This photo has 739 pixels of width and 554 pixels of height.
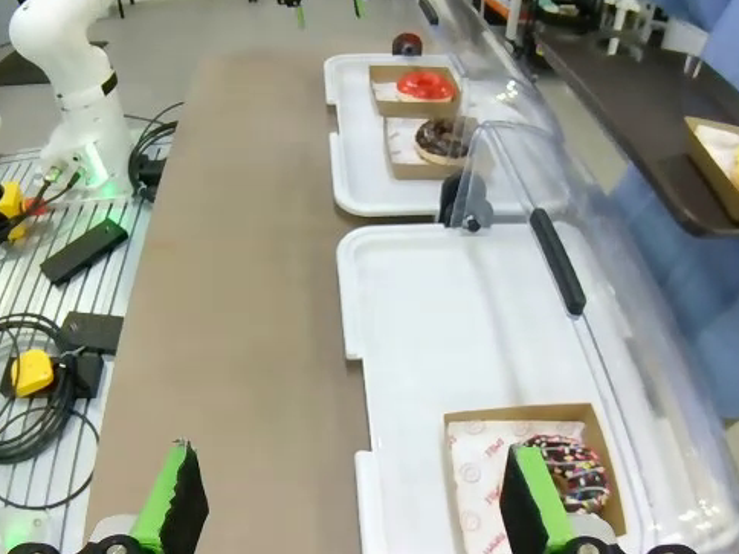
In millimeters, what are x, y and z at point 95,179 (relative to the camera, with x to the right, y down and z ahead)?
(-497, -184, 916)

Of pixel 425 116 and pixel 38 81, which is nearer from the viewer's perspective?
pixel 425 116

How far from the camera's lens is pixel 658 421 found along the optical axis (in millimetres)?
306

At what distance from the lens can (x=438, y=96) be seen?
85.2 cm

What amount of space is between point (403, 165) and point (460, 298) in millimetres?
215

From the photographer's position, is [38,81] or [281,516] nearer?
[281,516]

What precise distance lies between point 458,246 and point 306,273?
17.9cm

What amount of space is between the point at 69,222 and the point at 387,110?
0.584 meters

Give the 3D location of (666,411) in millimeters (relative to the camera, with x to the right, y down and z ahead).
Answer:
(188, 82, 307)

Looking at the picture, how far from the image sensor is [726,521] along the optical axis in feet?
0.919

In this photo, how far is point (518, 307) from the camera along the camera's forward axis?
0.588m

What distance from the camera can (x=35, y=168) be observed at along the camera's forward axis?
0.982 meters

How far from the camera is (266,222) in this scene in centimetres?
67.5

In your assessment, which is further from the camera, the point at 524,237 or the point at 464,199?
the point at 524,237

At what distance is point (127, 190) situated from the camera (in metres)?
0.927

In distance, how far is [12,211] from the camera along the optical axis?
815mm

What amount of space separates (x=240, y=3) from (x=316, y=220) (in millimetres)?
3546

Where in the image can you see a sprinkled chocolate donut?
(567, 476)
